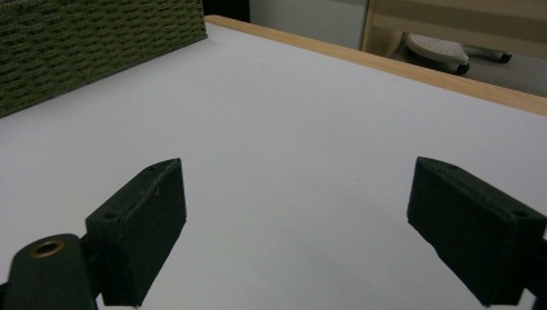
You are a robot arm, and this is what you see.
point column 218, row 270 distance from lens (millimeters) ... 204
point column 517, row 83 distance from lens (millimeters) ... 1528
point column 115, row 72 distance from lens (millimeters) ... 448
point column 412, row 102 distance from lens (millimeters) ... 356
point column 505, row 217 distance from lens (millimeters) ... 63
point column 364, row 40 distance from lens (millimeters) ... 1461
